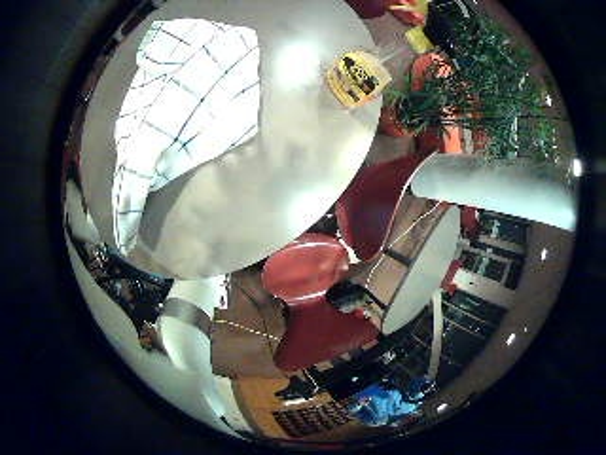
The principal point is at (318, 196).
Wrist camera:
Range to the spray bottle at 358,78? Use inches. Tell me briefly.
The depth is 7.3 inches.
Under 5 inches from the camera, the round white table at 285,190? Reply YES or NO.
NO
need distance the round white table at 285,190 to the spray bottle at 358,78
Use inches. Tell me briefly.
Approximately 8.6 inches.
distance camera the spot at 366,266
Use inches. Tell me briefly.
I'd estimate 67.5 inches.
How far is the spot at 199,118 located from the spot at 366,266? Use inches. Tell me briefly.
Somewhere around 81.7 inches.
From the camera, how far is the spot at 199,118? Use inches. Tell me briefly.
Approximately 5.3 inches.
